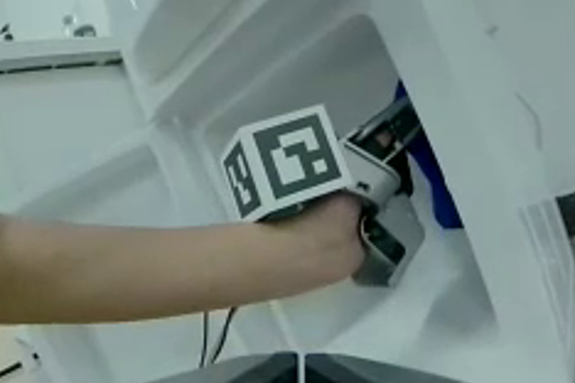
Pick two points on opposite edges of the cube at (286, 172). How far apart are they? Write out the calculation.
True span ≈ 6.8 cm
Endpoints: (267, 119), (299, 207)
Apparent span = √((299 - 267)² + (207 - 119)²) = 94 px
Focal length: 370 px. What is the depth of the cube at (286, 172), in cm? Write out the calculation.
Distance from the camera = focal length × true span / apparent span = 370 × 6.8 / 94 = 26.8 cm
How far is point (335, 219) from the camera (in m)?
0.28
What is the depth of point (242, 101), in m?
0.36
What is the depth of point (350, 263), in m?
0.28
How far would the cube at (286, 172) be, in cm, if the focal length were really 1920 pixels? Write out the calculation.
Distance from the camera = focal length × true span / apparent span = 1920 × 6.8 / 94 = 138.9 cm
